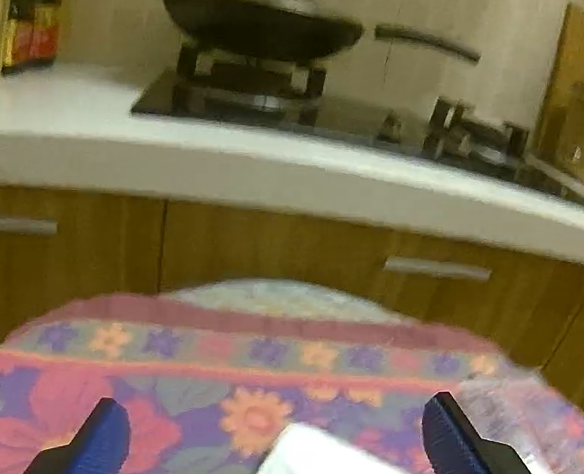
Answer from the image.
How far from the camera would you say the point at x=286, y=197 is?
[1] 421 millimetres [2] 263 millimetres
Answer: 1
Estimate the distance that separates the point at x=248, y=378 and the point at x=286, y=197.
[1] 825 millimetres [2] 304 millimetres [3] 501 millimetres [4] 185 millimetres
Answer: 4
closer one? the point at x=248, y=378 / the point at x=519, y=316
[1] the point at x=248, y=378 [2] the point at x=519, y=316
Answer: 1
